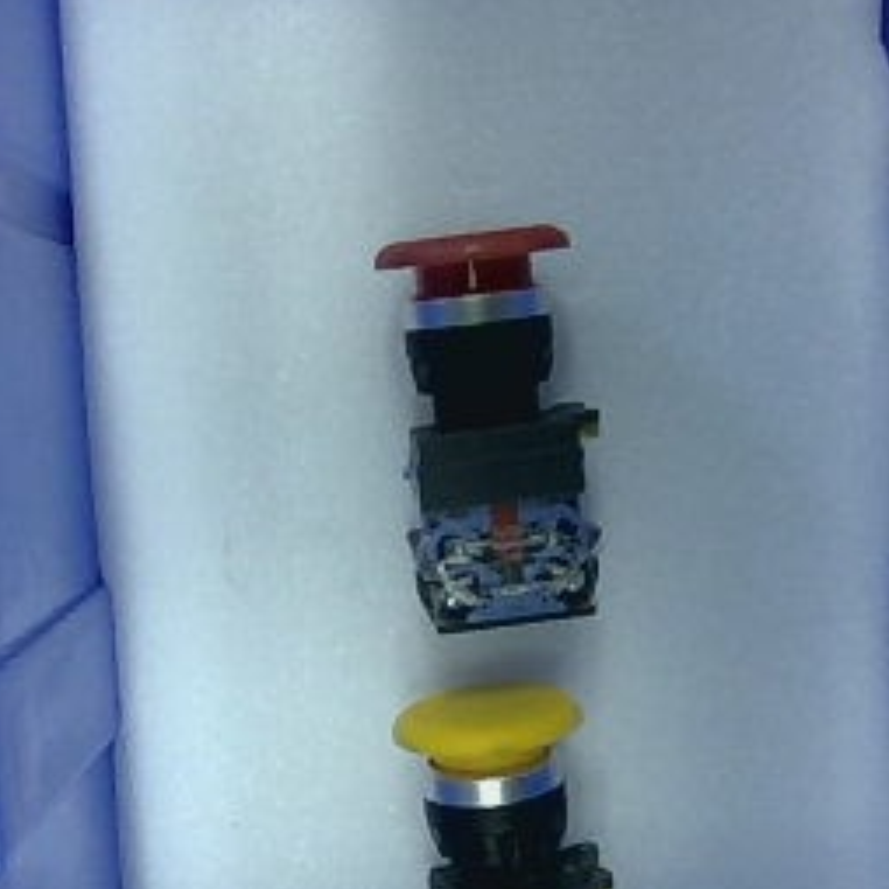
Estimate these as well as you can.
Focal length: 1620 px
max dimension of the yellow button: 0.04 metres
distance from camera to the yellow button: 0.33 metres
